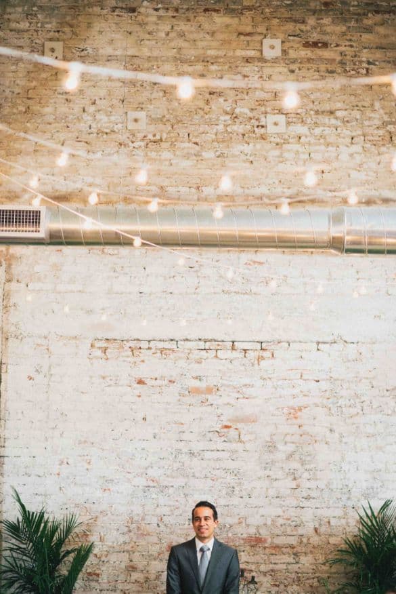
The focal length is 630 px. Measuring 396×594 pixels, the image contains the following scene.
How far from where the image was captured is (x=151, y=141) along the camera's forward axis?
18.6 ft

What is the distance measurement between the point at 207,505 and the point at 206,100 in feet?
11.5

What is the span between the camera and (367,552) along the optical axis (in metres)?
4.97

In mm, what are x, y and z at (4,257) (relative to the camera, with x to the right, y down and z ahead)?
(-1698, -347, 5555)

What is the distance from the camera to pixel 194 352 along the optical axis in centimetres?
543

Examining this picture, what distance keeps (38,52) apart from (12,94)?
458 millimetres

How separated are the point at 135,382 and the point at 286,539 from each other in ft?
5.88

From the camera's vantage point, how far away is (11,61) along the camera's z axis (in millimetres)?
5781

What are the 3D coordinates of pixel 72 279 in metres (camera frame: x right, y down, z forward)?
(-1.09, -0.16, 5.53)

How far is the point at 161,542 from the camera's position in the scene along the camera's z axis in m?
5.20

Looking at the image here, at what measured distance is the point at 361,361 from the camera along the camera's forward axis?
5.43 metres

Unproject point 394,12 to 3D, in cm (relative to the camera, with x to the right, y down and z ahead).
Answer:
(180, -260, 581)

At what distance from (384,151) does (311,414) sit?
2.41 metres

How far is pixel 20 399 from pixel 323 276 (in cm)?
281

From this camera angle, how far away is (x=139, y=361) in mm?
5426

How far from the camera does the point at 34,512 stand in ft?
17.0

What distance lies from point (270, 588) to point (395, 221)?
10.1 feet

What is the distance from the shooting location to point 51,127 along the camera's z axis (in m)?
5.70
